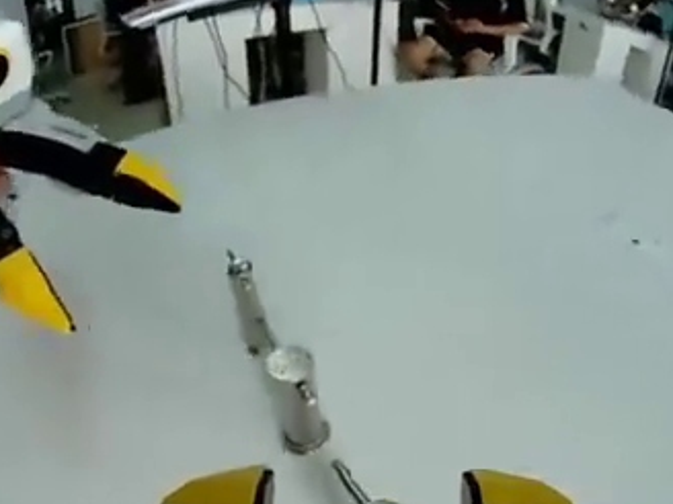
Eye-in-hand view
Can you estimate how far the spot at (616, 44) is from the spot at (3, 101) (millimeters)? 3595
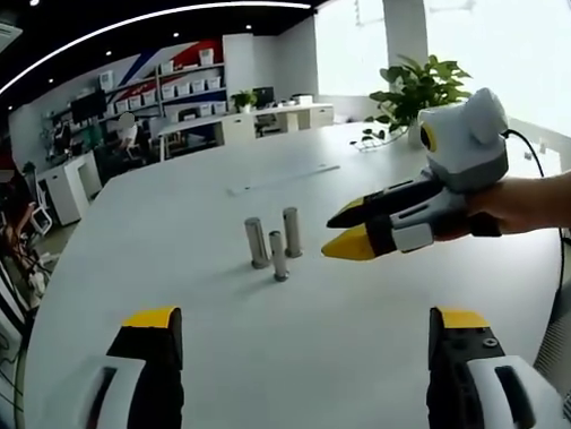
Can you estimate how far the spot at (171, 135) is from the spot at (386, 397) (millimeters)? 4663
